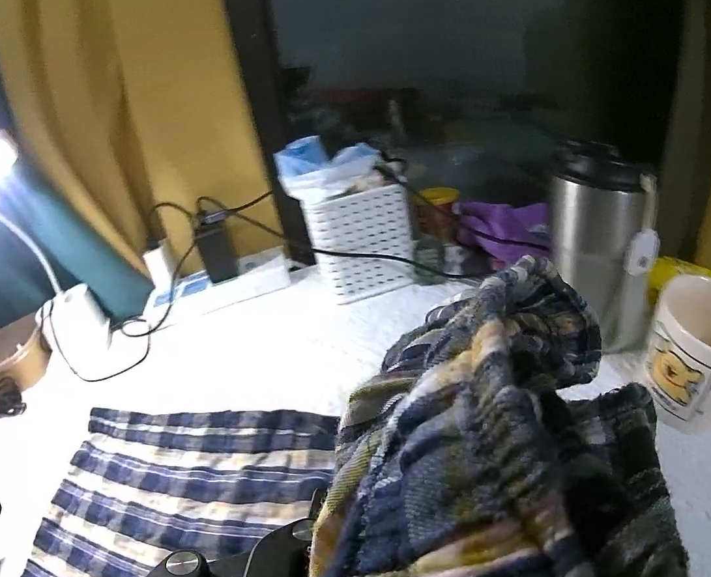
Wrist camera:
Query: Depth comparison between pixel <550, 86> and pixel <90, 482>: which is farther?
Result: pixel <550, 86>
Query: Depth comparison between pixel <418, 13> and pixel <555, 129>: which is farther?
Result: pixel <555, 129>
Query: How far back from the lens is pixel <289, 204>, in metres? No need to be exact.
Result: 0.47
